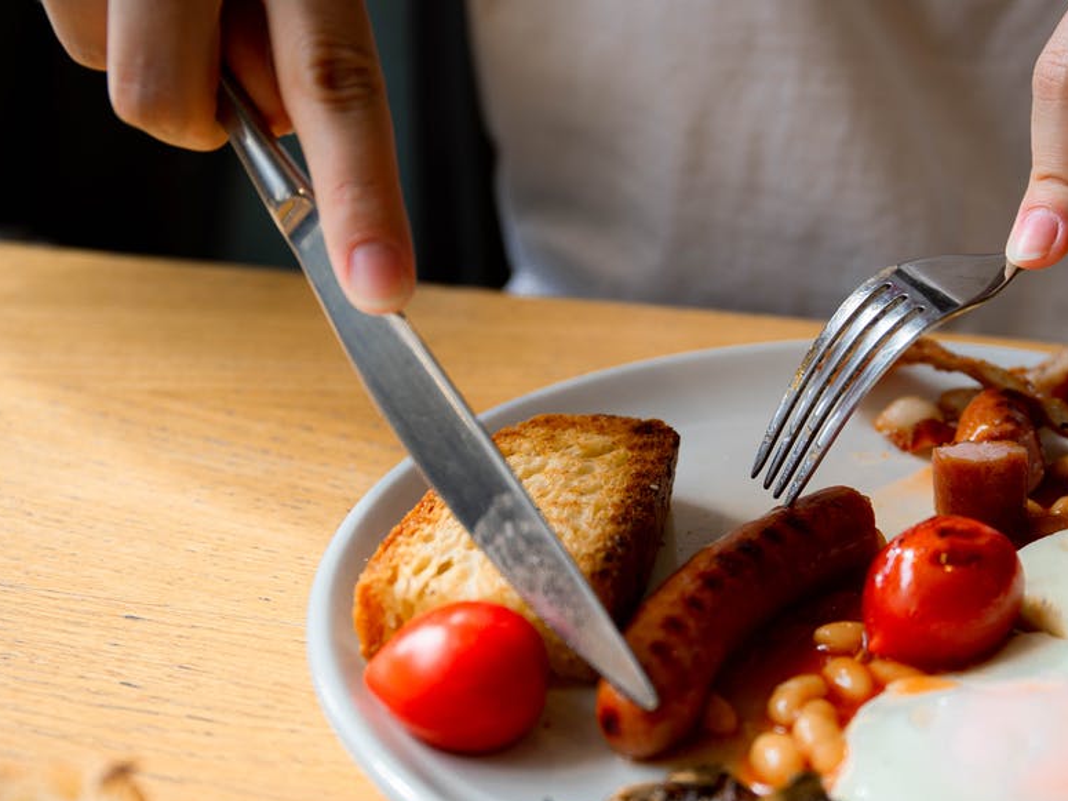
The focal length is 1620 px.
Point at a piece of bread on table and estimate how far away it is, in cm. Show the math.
Position in the image: (576, 503)
Edge pixels: (354, 616), (678, 451)
Apparent size = √((678 − 354)² + (616 − 451)²) = 364 px
Physical size ≈ 8.1 cm
Distance = focal length × physical size / apparent size = 1620 × 8.1 / 364 = 36.0 cm
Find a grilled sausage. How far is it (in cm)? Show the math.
Position in the image: (732, 610)
Edge pixels: (602, 732), (853, 491)
Apparent size = √((853 − 602)² + (732 − 491)²) = 348 px
Physical size ≈ 7.3 cm
Distance = focal length × physical size / apparent size = 1620 × 7.3 / 348 = 34.0 cm
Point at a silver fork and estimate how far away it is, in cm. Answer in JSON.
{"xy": [901, 323], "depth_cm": 38.7}
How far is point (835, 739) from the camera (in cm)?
31.2
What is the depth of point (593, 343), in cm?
51.7
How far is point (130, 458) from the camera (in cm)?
43.4
